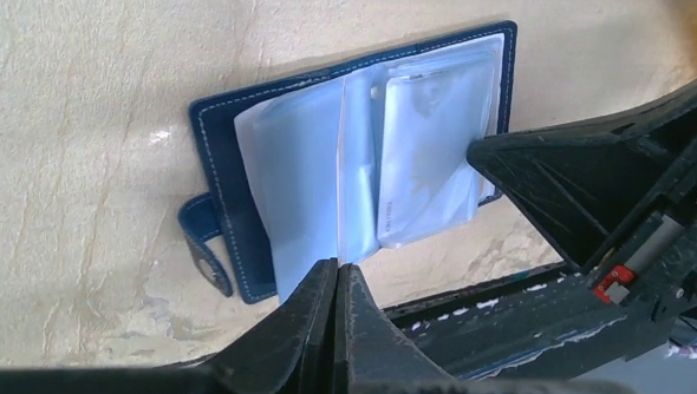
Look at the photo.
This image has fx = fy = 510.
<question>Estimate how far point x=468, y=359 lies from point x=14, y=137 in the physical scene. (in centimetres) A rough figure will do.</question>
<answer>around 29 cm</answer>
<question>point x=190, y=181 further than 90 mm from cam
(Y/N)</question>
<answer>Y</answer>
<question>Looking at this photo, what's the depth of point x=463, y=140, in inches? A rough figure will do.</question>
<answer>around 10 in</answer>
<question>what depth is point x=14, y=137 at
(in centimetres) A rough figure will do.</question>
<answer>around 17 cm</answer>
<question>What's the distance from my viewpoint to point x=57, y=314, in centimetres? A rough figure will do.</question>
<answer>around 21 cm</answer>
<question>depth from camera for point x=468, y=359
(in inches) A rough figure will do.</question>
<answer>around 14 in</answer>
